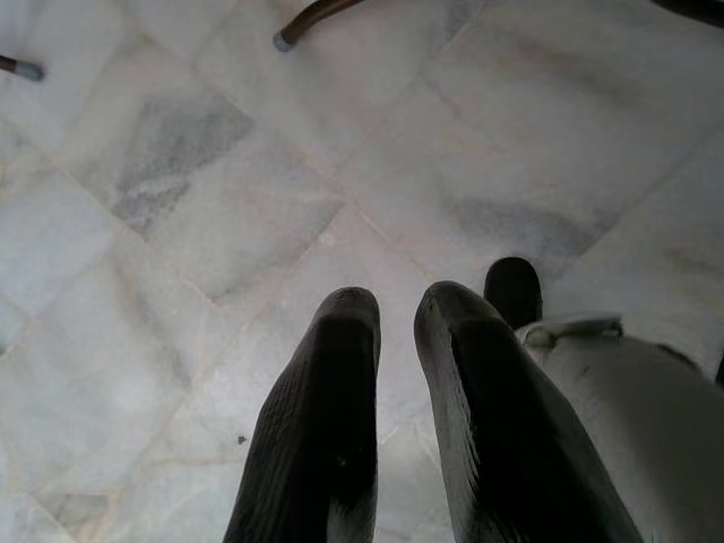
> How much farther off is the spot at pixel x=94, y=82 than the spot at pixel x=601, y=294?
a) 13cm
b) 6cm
a) 13cm
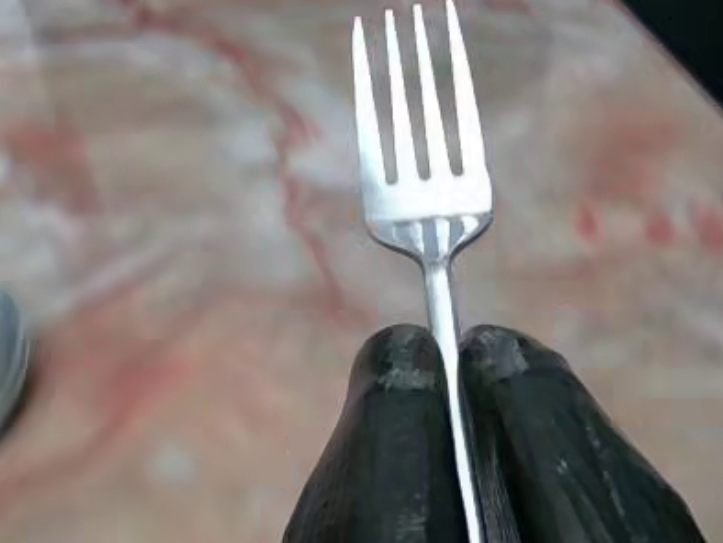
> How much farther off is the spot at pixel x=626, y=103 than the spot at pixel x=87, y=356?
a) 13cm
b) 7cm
a) 13cm
